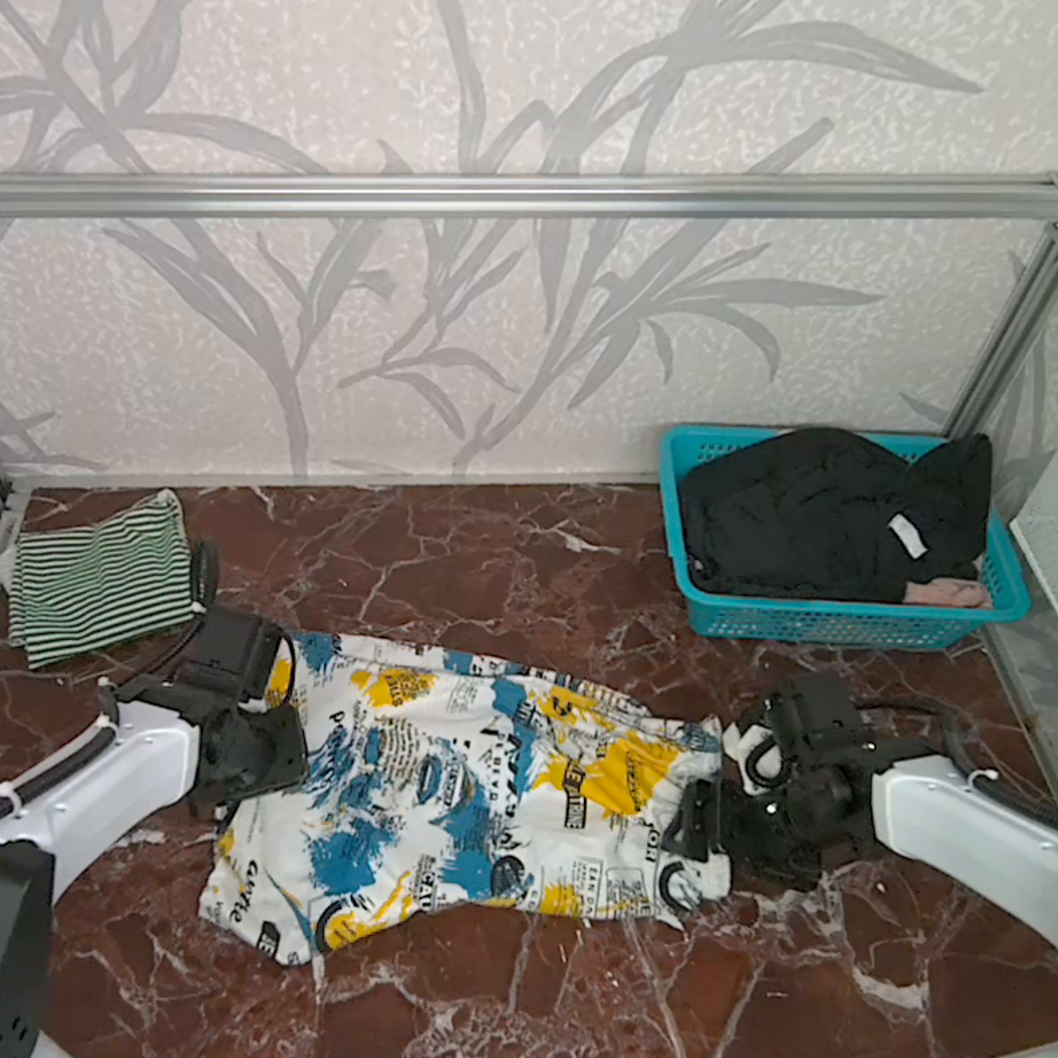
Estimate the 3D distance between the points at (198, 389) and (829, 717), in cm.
78.9
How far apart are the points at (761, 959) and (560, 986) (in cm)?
18.0
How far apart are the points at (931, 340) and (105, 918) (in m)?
1.075
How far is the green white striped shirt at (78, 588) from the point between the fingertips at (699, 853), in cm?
71.2
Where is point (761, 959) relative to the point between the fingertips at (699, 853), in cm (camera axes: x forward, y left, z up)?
-4.2, -4.2, -8.1
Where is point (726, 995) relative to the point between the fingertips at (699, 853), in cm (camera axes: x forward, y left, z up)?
-5.9, -0.7, -10.6
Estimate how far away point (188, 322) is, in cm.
110.5
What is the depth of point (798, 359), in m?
1.156
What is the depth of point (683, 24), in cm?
87.2
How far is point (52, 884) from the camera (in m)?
0.474
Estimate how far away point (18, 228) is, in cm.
101.0
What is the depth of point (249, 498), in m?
1.230
